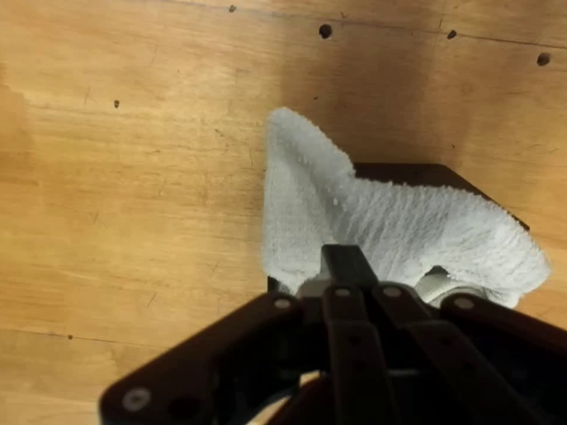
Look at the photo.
true distance the white cloth at pixel <404, 218> to pixel <530, 226> ... 0.253 metres
camera-to-white cloth at pixel <404, 218> distance ... 0.173 metres
viewer distance to pixel <411, 98> ... 0.334 metres
pixel <561, 322> depth value ... 0.403 metres
